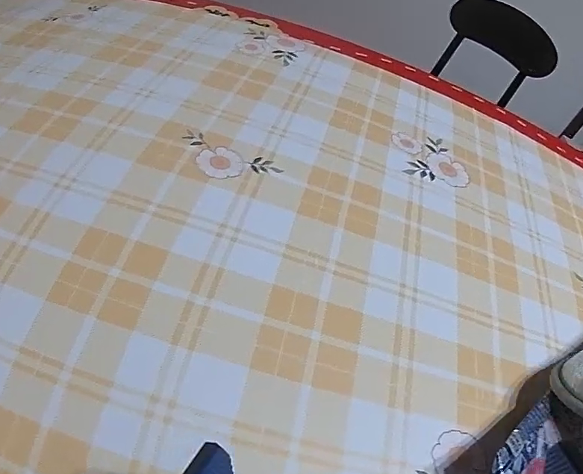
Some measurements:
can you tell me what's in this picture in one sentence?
a table covered in a yellow and white plaid cloth with flowers and a red edge, with a black chair behind it and some partly visible items in the bottom right corner.
the depth at the table at <242, 266> (mm)? No need to be exact. Tell me briefly.
Estimated at 234 mm.
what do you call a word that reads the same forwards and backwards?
a palindrome
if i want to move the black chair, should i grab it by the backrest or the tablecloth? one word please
backrest
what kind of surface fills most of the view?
a table with a checked, floral cloth
